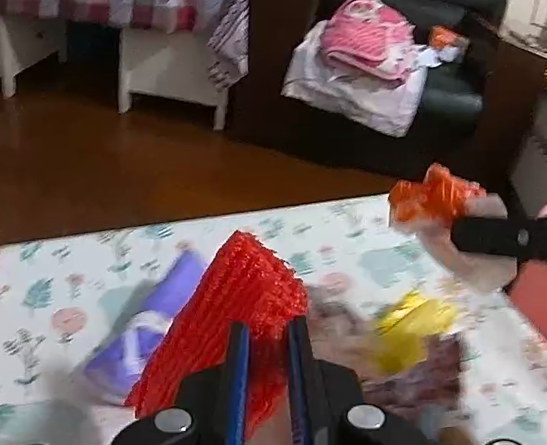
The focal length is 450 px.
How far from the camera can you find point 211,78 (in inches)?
52.66

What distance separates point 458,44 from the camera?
4.630 feet

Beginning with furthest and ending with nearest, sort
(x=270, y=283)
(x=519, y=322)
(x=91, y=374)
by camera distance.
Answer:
(x=519, y=322) → (x=91, y=374) → (x=270, y=283)

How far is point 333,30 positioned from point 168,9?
50.1 centimetres

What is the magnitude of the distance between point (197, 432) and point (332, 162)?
1400mm

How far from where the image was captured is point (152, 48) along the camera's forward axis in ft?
4.535

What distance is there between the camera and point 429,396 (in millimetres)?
201

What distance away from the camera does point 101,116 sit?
150.1 centimetres

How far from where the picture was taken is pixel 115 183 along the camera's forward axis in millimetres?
1212

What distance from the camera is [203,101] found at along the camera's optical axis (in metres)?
1.479

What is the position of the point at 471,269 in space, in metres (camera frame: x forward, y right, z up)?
(0.206, 0.096, -0.023)

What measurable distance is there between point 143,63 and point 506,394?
1.461m

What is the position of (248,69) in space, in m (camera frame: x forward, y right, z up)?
(1.306, -0.076, 0.458)

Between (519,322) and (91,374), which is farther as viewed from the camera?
(519,322)

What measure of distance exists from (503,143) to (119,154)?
3.914ft

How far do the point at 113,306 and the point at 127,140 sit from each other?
1.227m

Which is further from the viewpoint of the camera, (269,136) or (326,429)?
(269,136)

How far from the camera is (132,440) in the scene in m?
0.071

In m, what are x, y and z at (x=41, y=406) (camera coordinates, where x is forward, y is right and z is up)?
(0.206, -0.123, -0.098)

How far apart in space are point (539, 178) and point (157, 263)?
1.232m

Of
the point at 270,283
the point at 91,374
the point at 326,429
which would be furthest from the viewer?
the point at 91,374

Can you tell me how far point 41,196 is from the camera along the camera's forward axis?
1116 mm
